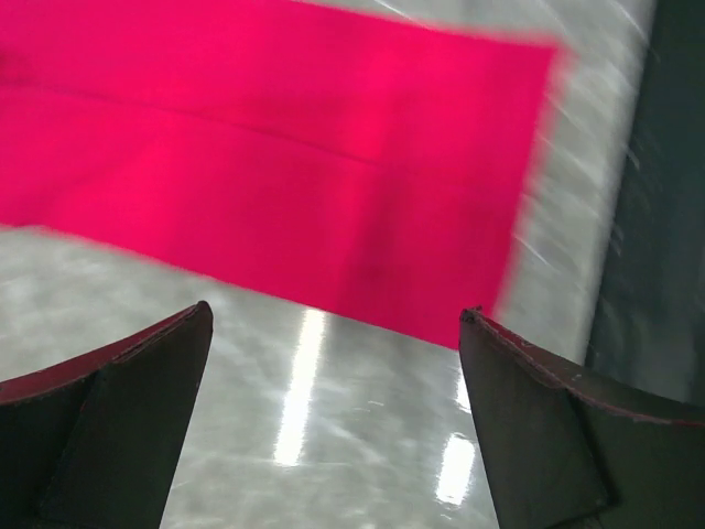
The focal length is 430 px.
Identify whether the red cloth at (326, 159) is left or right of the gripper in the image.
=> left
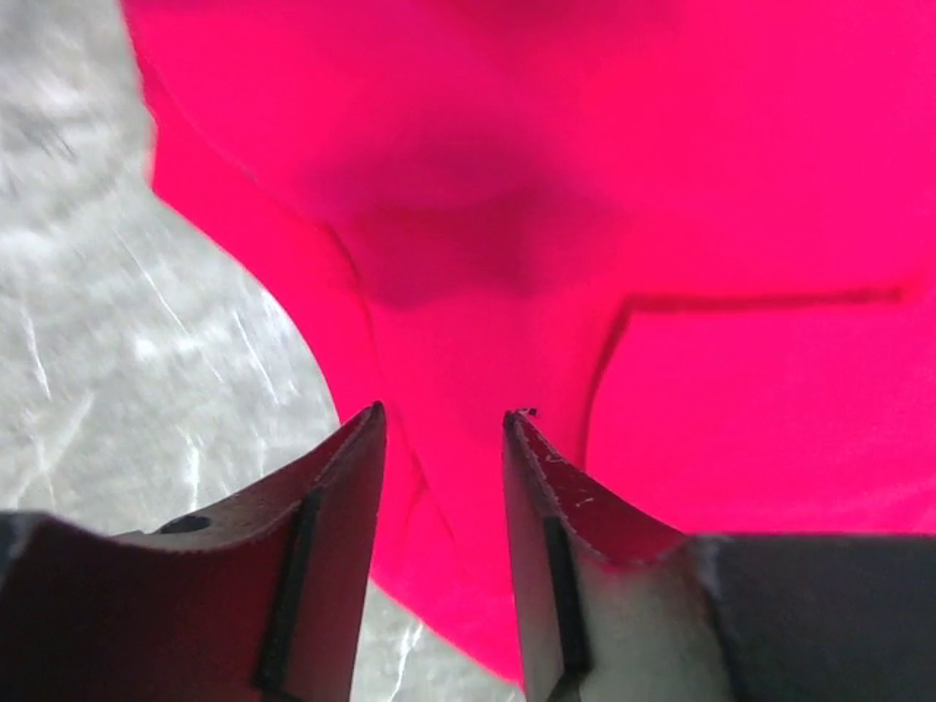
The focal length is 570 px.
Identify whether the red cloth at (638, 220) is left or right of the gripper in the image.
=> right
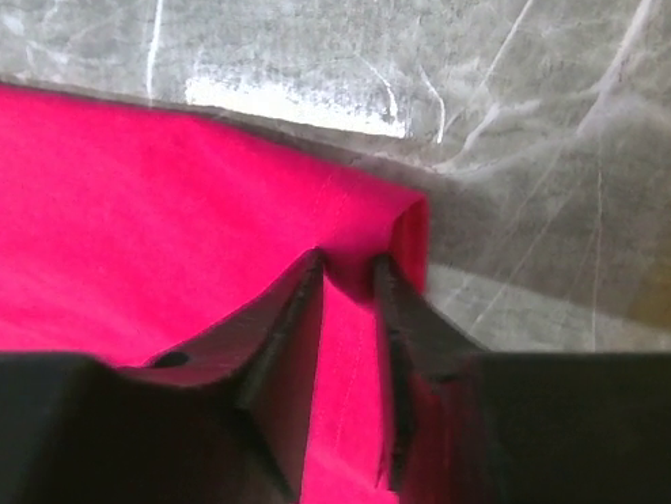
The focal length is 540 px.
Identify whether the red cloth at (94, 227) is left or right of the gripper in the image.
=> left
